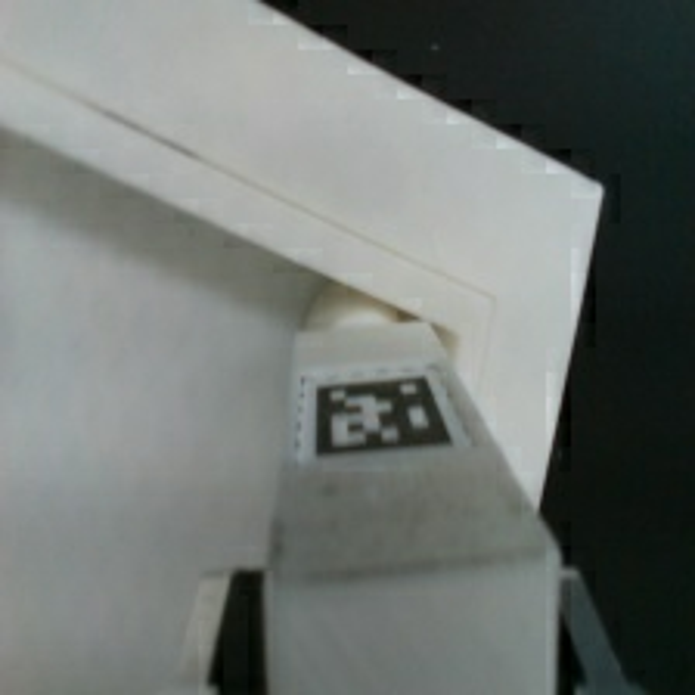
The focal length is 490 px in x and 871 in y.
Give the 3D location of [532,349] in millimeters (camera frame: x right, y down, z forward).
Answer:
(44, 1, 121)

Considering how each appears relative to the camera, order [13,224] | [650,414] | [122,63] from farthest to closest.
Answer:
[650,414]
[13,224]
[122,63]

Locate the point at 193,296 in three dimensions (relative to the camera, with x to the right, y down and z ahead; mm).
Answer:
(-44, -7, 137)

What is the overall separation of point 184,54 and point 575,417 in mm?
127

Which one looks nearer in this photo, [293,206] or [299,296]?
[293,206]

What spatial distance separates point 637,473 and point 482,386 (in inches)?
2.93

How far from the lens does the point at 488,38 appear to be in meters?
0.137

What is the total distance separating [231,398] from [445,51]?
82 mm

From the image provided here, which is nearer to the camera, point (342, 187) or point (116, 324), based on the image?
point (342, 187)

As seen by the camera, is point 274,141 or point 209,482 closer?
point 274,141

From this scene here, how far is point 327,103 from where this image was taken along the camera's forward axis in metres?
0.108

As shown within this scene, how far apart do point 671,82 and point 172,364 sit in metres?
0.151

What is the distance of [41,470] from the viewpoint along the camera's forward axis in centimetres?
14.1

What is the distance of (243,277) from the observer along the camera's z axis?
0.138 metres

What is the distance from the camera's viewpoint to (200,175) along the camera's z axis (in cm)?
10.8

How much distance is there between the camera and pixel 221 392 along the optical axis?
0.142 meters

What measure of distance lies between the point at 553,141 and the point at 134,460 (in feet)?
0.434

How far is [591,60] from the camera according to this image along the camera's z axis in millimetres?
140

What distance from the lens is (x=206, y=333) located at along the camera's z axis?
13.9cm

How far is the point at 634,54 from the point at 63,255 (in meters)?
0.162

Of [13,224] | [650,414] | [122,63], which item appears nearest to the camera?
[122,63]

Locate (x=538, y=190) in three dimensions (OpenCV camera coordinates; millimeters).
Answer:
(44, -20, 116)

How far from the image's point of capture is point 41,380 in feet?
0.450
